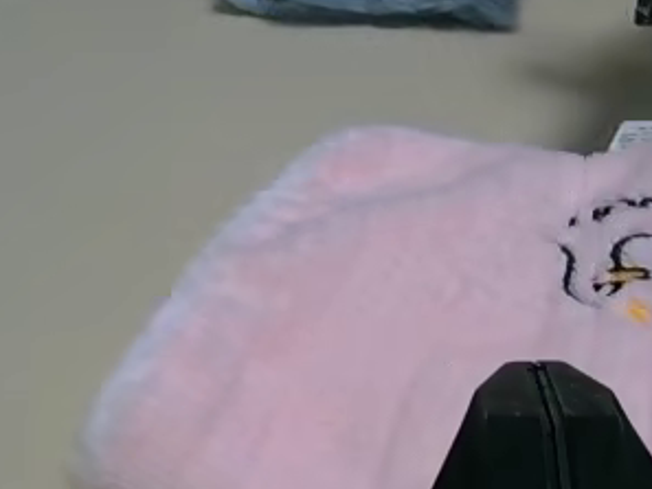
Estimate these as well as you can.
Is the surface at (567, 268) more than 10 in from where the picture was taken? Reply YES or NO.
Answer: NO.
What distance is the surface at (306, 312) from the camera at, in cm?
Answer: The camera is 21 cm from the surface at (306, 312).
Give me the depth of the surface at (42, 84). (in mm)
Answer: I'd say 413 mm.
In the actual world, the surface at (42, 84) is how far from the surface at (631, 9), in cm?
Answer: Approximately 31 cm.
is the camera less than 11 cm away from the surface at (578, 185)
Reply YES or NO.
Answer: NO.
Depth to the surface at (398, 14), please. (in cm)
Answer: The camera is 47 cm from the surface at (398, 14).
